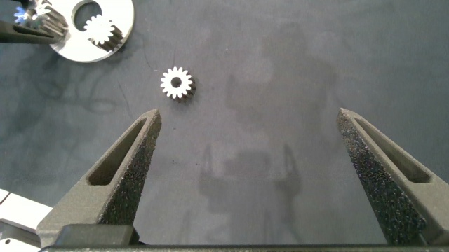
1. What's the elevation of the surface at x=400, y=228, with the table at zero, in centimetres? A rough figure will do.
Approx. 22 cm.
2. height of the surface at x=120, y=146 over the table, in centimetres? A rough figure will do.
Approx. 22 cm.
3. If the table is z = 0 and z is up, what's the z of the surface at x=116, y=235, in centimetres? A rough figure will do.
Approx. 25 cm.
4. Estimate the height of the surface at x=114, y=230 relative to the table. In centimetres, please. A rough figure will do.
Approx. 25 cm.
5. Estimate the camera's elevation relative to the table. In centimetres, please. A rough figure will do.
Approx. 31 cm.
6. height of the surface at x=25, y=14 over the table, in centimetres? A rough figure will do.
Approx. 5 cm.
